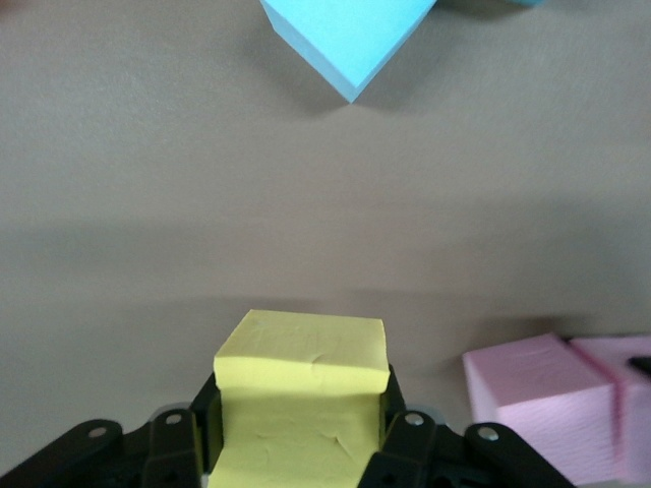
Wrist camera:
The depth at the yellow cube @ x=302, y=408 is 137 millimeters.
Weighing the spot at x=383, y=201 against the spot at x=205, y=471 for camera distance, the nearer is the spot at x=205, y=471.
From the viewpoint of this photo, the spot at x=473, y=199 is 246 millimeters away.
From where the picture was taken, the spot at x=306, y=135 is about 239 millimeters away.
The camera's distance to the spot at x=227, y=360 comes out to 134 millimeters.
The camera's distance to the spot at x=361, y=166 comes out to 242 millimeters.
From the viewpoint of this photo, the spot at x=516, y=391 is 221 millimeters away.
